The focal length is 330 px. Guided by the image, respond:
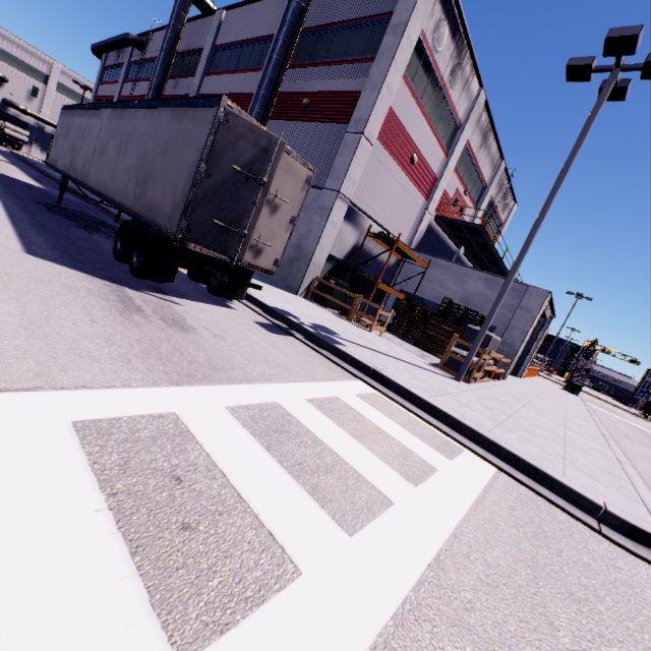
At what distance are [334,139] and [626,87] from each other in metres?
10.1

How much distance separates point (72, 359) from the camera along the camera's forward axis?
10.9ft

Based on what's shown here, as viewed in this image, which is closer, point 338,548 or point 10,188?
point 338,548

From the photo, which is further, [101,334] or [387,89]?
[387,89]

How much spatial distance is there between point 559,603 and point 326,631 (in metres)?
2.37

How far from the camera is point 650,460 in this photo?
13117 millimetres

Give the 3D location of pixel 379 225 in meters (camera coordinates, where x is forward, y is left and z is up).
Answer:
(17.22, -2.88, 5.30)

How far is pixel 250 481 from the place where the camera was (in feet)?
8.84

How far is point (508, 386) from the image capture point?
598 inches

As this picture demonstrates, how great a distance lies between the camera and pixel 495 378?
16.0 m

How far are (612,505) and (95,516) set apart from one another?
22.3ft

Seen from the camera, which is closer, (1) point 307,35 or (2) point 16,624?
(2) point 16,624

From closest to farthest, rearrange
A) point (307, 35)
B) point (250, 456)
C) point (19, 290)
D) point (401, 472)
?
point (250, 456)
point (401, 472)
point (19, 290)
point (307, 35)

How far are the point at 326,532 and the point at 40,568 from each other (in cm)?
172

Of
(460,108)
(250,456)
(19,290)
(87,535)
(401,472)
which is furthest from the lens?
(460,108)

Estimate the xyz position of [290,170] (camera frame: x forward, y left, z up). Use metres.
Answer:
(7.53, 0.81, 3.59)

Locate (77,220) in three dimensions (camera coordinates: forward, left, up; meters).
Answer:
(11.72, 8.92, 3.79)

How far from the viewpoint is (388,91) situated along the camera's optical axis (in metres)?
13.8

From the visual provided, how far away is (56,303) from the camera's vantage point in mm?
4410

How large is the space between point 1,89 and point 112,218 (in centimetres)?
5771

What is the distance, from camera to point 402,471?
3904mm

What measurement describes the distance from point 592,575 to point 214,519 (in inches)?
158

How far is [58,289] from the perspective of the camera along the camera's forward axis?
16.1ft
